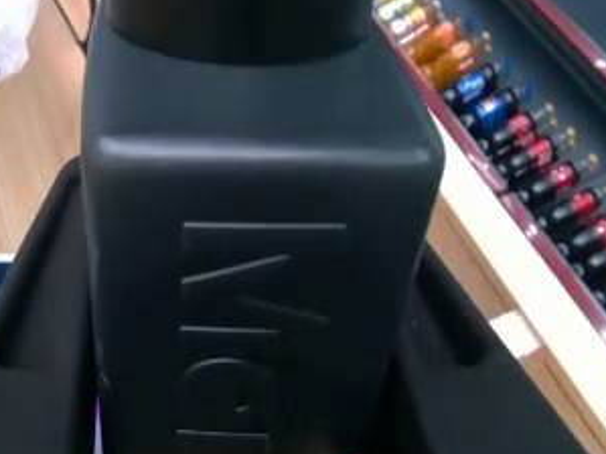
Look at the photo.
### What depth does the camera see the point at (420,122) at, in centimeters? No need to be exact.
7cm

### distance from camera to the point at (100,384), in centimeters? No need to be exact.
8cm

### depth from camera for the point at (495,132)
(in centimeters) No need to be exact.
192cm

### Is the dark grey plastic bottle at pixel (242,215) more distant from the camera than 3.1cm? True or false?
True

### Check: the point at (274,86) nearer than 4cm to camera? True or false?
False

